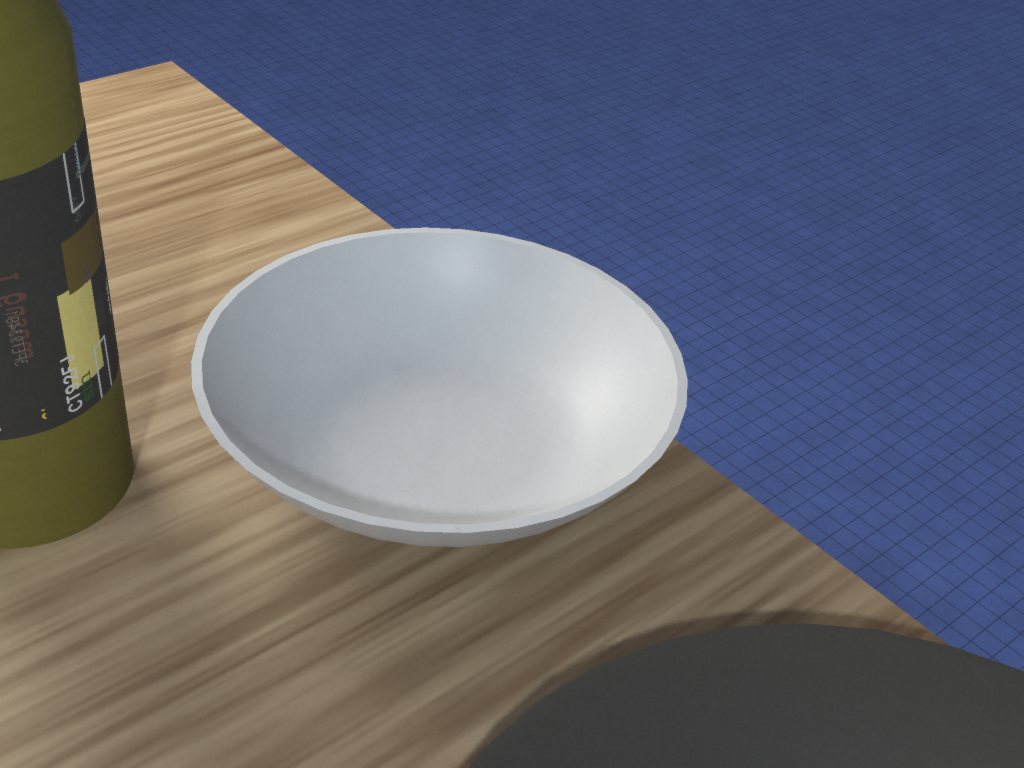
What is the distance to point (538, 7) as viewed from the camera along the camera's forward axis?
2.77m

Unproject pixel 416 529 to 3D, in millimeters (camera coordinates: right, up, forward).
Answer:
(-24, -37, 325)

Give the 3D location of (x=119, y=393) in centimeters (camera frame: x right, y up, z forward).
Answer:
(-11.2, -0.3, 36.2)

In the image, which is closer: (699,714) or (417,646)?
(699,714)

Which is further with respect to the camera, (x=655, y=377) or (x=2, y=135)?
(x=655, y=377)

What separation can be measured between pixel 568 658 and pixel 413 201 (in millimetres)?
1788

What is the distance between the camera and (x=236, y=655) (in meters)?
0.33

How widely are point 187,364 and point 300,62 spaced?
2.14 m

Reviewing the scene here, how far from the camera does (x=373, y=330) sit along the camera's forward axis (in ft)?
1.41

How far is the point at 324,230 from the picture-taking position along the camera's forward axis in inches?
19.67

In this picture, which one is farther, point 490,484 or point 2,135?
point 490,484

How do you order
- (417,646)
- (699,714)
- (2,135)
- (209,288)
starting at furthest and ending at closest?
(209,288)
(417,646)
(699,714)
(2,135)

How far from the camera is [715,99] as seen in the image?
8.112ft

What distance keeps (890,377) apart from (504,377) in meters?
1.48

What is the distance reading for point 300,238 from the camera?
49.4 centimetres

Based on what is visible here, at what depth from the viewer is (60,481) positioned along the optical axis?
34.9 centimetres

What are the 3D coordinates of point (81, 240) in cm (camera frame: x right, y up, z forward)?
(-10.8, 3.6, 32.0)

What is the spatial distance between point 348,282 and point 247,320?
4.2cm

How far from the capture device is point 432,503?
37.8 centimetres

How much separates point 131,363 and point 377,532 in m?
0.14

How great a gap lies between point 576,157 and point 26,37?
2.00 m

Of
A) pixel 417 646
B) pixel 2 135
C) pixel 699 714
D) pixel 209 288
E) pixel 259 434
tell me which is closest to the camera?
pixel 2 135

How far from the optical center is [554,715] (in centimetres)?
30.1
